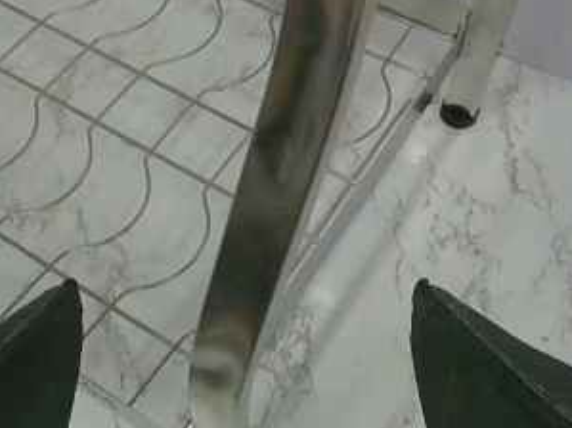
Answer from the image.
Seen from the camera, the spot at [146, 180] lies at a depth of 440 mm.
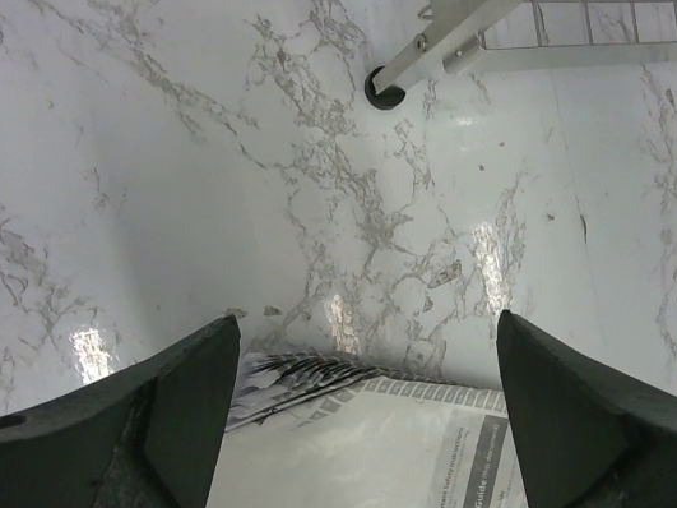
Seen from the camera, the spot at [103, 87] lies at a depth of 243 mm.
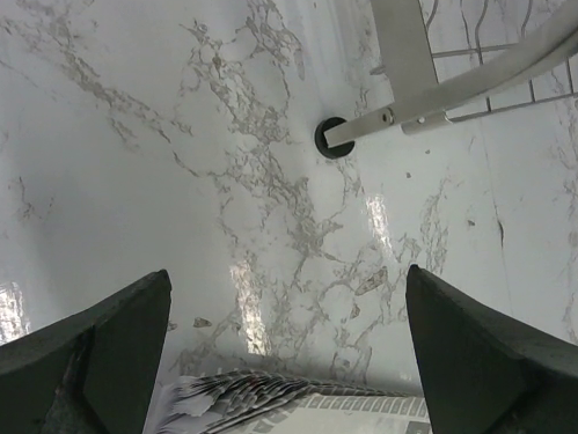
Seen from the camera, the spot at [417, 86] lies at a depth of 190 mm.
